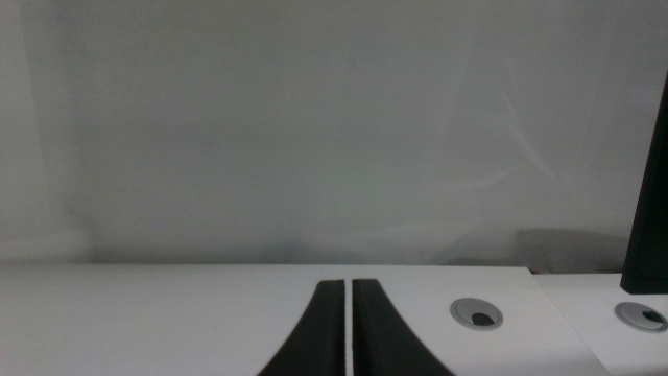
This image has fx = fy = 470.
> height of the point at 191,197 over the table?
0.086 metres.
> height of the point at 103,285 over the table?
0.000 metres.
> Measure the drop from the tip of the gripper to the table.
0.241 metres.
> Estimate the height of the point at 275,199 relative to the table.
0.084 metres.
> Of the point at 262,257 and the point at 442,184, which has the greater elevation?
The point at 442,184.
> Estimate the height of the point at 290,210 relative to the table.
0.069 metres.
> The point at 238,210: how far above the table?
0.068 metres.
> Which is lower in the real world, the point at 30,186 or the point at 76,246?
The point at 76,246.
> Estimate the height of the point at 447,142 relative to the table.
0.163 metres.
